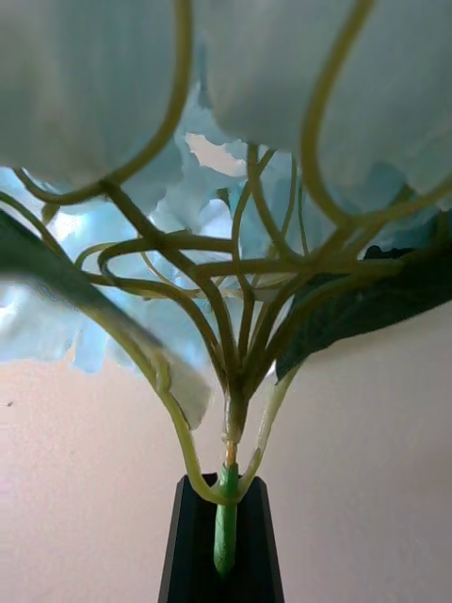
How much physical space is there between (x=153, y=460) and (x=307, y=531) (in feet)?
0.198

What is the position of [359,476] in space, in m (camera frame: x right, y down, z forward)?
(0.041, 0.054, 0.112)

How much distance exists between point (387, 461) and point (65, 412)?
0.131 meters

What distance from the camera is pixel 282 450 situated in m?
0.123

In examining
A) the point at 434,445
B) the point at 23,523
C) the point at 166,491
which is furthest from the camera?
the point at 23,523

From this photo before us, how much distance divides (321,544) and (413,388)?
0.056 meters

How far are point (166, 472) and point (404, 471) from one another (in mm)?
82

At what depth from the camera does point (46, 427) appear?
0.544ft

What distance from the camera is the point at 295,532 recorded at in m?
0.117

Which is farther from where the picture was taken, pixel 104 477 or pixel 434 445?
pixel 104 477

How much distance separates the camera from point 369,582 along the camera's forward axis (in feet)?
0.348

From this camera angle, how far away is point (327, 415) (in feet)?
0.392

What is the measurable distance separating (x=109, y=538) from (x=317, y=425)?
94mm

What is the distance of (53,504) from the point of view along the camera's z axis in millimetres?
157

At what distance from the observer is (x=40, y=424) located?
0.551 feet

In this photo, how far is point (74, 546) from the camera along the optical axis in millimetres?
148

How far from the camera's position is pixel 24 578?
0.156 metres

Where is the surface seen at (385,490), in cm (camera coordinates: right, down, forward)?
(4.8, 5.6, 10.9)

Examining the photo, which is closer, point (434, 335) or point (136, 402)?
point (434, 335)

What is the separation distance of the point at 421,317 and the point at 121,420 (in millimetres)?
118

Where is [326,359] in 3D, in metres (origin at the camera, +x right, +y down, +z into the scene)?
(0.034, 0.019, 0.123)

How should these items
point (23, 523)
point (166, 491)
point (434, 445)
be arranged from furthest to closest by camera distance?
point (23, 523)
point (166, 491)
point (434, 445)

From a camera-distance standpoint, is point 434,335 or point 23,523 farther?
point 23,523
